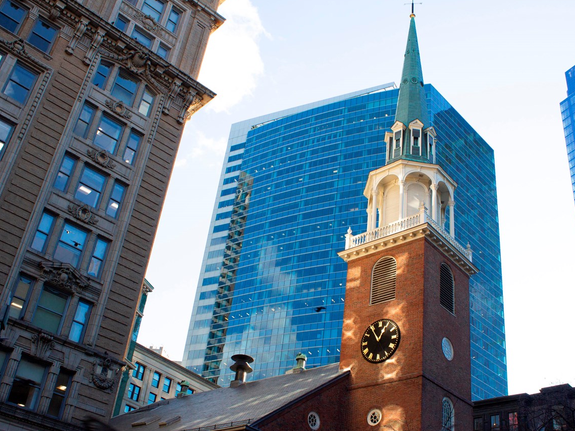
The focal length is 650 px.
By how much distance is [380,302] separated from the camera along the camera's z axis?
113ft

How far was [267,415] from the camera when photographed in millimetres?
27818

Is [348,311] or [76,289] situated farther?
[348,311]

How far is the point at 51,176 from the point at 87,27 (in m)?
8.51

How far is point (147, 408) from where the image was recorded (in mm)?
43295

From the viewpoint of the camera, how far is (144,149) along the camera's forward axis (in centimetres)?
3224

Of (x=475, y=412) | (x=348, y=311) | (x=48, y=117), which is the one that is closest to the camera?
(x=48, y=117)

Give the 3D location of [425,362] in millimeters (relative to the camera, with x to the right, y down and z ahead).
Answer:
(6552, 6989, 30639)

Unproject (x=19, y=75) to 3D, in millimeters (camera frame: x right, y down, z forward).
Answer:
(-12053, -6287, 29681)

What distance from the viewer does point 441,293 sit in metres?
34.5

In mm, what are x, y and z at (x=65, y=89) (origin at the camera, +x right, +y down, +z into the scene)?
(-10304, -5890, 30617)

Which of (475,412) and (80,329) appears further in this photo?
(475,412)

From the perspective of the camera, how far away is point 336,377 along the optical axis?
3266cm

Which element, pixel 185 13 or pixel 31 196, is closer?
pixel 31 196

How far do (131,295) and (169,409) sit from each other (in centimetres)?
1319

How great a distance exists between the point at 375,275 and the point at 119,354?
573 inches

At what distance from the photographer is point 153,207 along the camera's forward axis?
1240 inches

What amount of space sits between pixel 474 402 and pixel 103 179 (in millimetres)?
26615

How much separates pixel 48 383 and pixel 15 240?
5764 millimetres

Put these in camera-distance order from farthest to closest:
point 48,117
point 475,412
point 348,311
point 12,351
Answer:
point 475,412 > point 348,311 > point 48,117 > point 12,351

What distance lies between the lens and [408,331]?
3183cm

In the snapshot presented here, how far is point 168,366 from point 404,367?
1840 inches

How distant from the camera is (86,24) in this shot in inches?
1266
